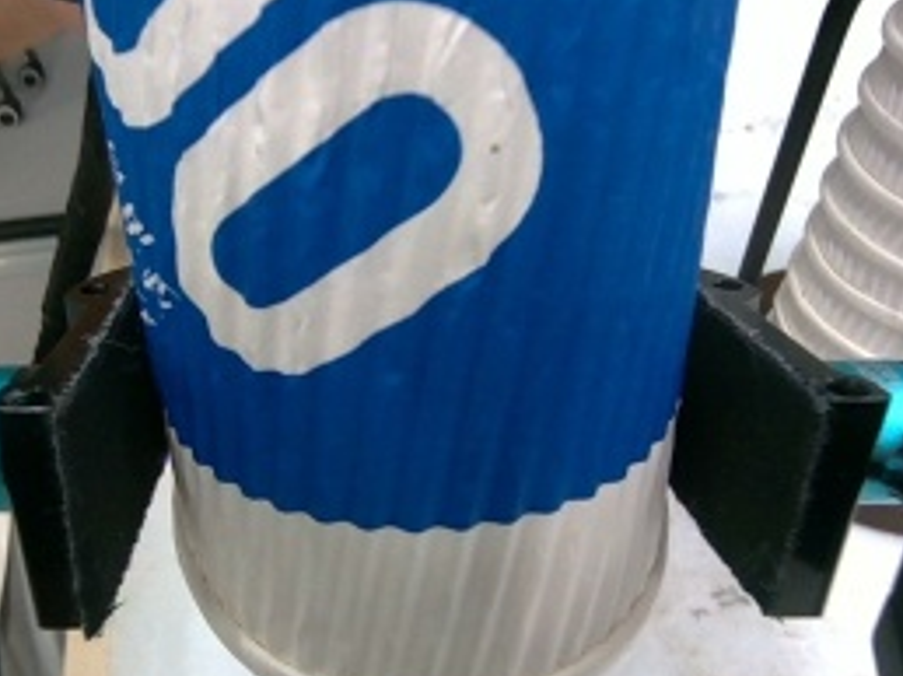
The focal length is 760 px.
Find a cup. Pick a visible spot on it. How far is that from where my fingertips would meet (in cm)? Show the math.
Where the fingertips would meet: pixel (403, 400), depth ≈ 11.2 cm
Cup: pixel (390, 288), depth ≈ 6.6 cm
Forward = object depth - fingertip depth = 6.6 - 11.2 = -4.6 cm
Right of the fingertips ≈ -0.5 cm
Down from the fingertips ≈ -1.2 cm
Total distance = √(forward² + right² + down²) = √((-4.6)² + (-0.5)² + (-1.2)²) = 4.8 cm
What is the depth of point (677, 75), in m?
0.061
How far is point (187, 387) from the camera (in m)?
0.079
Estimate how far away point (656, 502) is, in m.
0.086
